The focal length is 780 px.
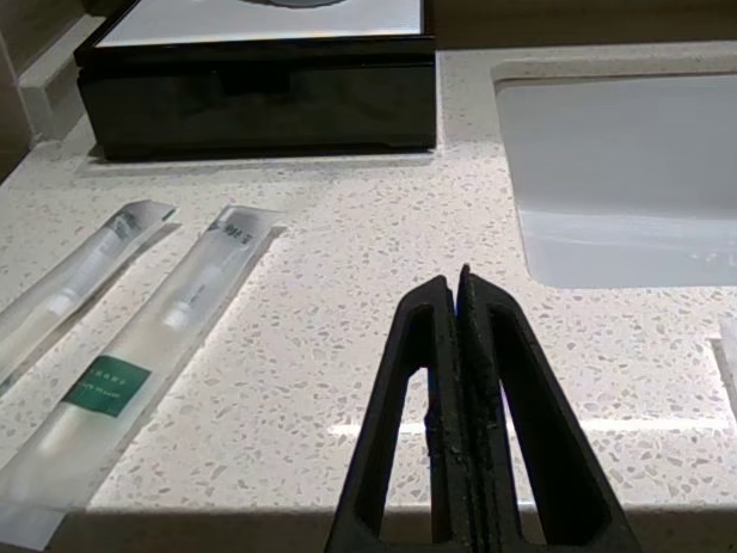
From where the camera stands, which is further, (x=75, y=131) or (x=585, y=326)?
(x=75, y=131)

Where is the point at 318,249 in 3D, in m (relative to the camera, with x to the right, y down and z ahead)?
(-0.026, -0.014, 0.408)

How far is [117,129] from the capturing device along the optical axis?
48.8 centimetres

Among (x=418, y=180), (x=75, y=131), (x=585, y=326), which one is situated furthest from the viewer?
(x=75, y=131)

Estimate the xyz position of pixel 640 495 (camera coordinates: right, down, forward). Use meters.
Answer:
(0.096, 0.077, 0.264)

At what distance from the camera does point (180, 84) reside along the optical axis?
1.540ft

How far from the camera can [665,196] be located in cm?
65.2

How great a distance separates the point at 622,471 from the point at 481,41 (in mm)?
454

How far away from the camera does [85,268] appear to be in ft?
1.252

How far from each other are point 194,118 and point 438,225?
17.0 centimetres

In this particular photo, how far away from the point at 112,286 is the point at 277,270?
3.14 inches

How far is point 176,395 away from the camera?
0.323 metres

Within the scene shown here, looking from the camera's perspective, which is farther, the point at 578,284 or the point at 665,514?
the point at 578,284

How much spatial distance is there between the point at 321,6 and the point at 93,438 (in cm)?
33.2

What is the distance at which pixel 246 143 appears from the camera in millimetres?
491

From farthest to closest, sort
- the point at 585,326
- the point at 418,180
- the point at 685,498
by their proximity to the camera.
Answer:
the point at 418,180, the point at 585,326, the point at 685,498

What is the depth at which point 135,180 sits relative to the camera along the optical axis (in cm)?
48.3

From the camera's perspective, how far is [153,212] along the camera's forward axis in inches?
16.63

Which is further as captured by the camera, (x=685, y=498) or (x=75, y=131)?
(x=75, y=131)

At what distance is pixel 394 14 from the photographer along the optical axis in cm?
50.0

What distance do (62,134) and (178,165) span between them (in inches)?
3.98

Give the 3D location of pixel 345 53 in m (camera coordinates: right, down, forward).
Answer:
(-0.013, -0.128, 0.462)

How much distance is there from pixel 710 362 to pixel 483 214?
0.505 feet
